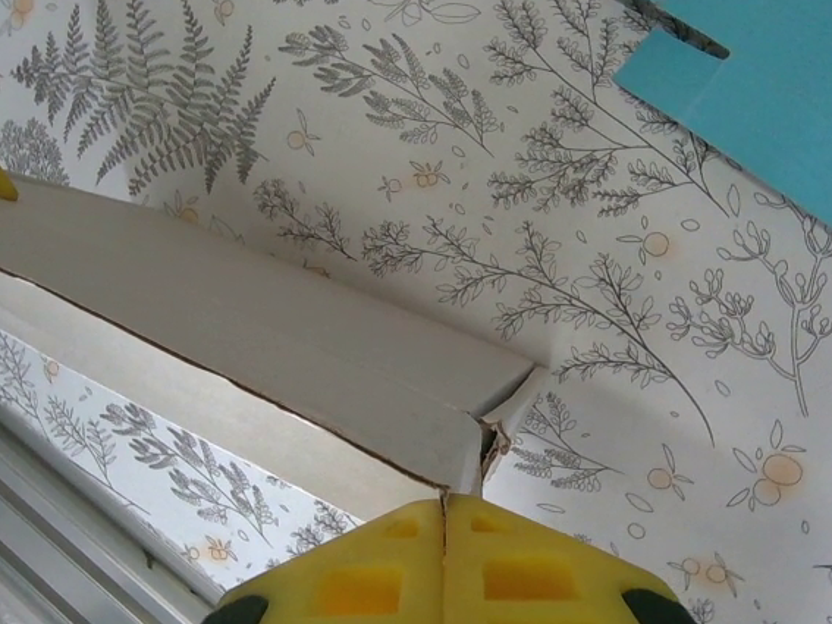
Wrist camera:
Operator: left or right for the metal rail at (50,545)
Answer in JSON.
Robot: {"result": "left"}
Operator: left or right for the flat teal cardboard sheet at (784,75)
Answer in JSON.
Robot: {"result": "right"}
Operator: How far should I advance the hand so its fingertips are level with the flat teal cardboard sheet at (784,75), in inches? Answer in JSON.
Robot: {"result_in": 5.2}
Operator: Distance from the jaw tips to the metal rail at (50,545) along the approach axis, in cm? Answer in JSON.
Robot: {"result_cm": 15.5}
